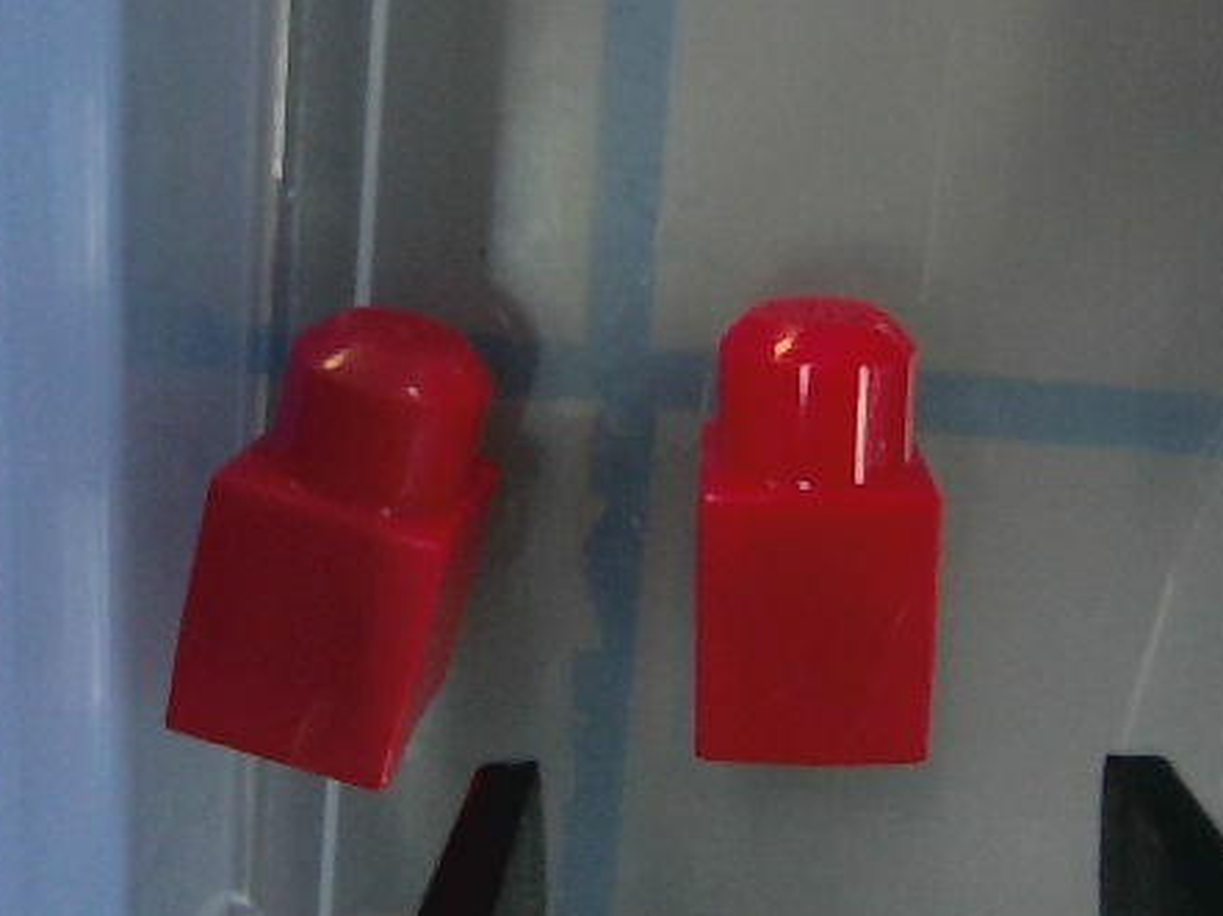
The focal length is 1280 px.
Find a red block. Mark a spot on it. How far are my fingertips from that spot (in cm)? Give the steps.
Where the fingertips would meet: pixel (818, 816), depth ≈ 16.0 cm
Red block: pixel (344, 524), depth ≈ 15.9 cm
Ahead = object depth - fingertip depth = 15.9 - 16.0 = -0.1 cm
Right of the fingertips ≈ -5.9 cm
Down from the fingertips ≈ -3.7 cm
Distance = sqrt(ahead^2 + right^2 + down^2) = sqrt((-0.1)^2 + (-5.9)^2 + (-3.7)^2) = 7.0 cm
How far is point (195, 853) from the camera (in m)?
0.194
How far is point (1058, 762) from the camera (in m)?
0.210
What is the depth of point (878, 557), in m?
0.160
